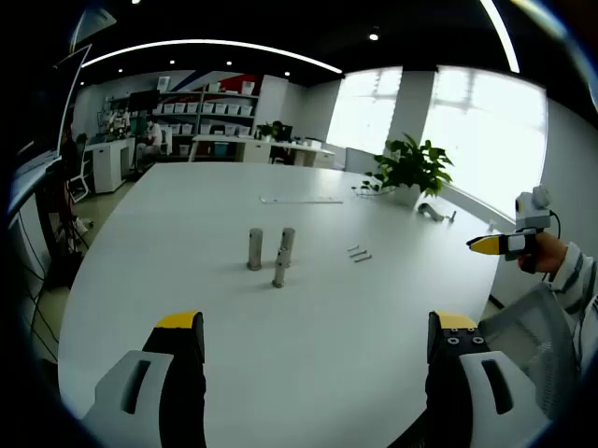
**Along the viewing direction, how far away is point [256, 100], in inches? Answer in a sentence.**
Point [256, 100] appears at a camera distance of 151.7 in.

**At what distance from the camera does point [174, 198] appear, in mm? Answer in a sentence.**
The z-distance from the camera to point [174, 198] is 329 mm.

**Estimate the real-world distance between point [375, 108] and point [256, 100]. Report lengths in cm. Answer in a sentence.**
Point [375, 108] and point [256, 100] sit about 273.5 cm from each other.

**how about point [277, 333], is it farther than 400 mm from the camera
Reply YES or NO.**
NO

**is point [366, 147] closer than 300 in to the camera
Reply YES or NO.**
YES

